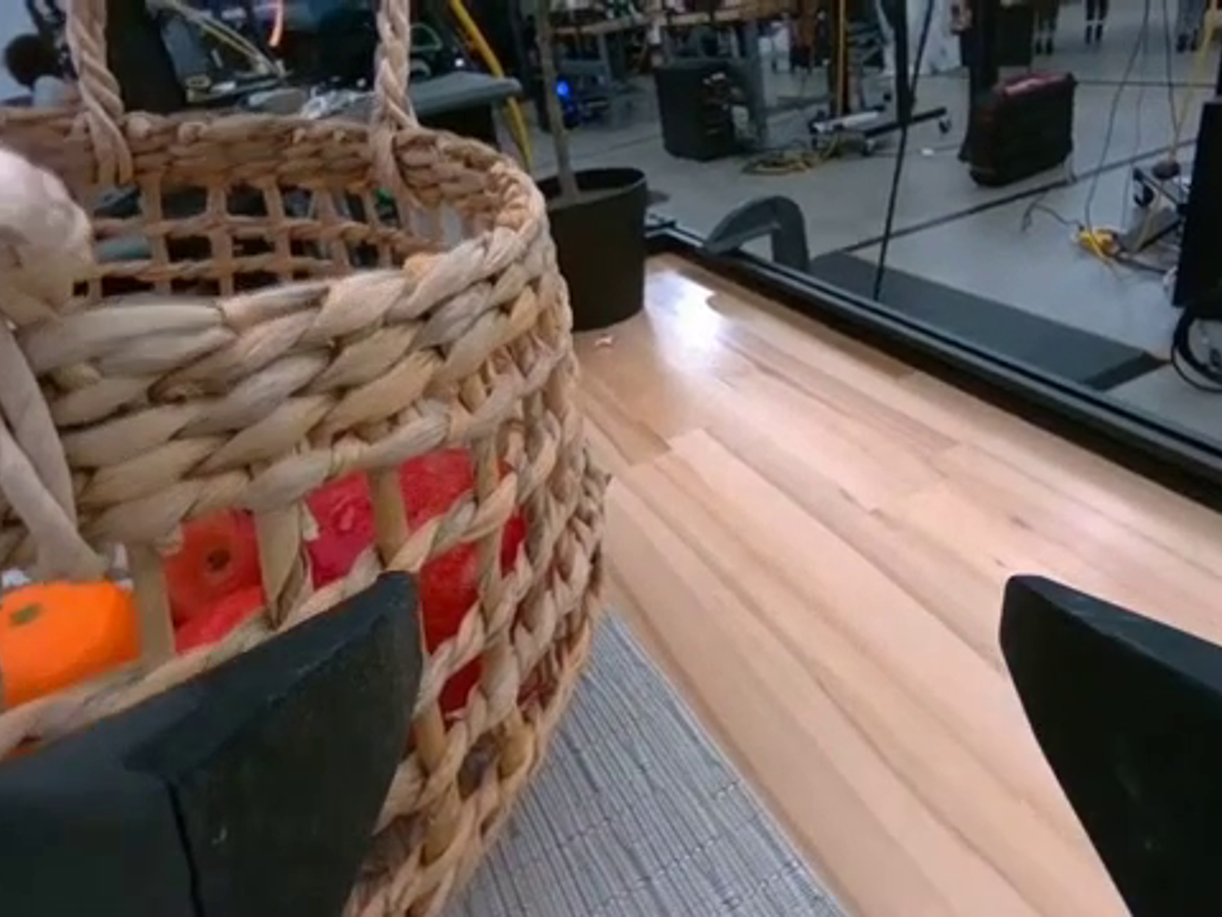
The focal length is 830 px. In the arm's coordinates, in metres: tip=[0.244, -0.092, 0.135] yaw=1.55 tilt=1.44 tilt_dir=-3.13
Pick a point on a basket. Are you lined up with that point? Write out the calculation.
Basket: at (507, 370)
Where the gripper would land if lowered vertically: below the image
Gap right in the image ≈ -0.039 m
Gap up in the image ≈ 0.071 m
Image right, in the arm's axes = (cos(yaw), sin(yaw)) = (cos(1.55), sin(1.55)) = (0.021, 1.000)
Image up, in the arm's axes = (-sin(yaw), cos(yaw)) = (-1.000, 0.021)
Move = gap right * image right + gap up * image up = -0.039 * (0.021, 1.000) + 0.071 * (-1.000, 0.021) = (-0.072, -0.038) m
New position = tip + move = (0.244, -0.092) + (-0.072, -0.038) = (0.172, -0.130) m
Length of the move = sqrt((-0.072)^2 + (-0.038)^2) = 0.081 m
Lined up (within 0.02 m)? 0.081 >= 0.02, so no
